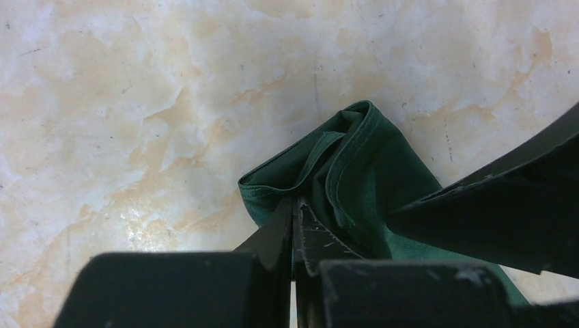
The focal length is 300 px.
The difference in camera distance, the point at <156, 143> minus the point at <270, 221>, is 47 millimeters.
Between the point at <358, 231> and the point at <425, 160>, the nearer to the camera turns out to be the point at <358, 231>.
The point at <16, 25> is at a depth of 146 millimeters.
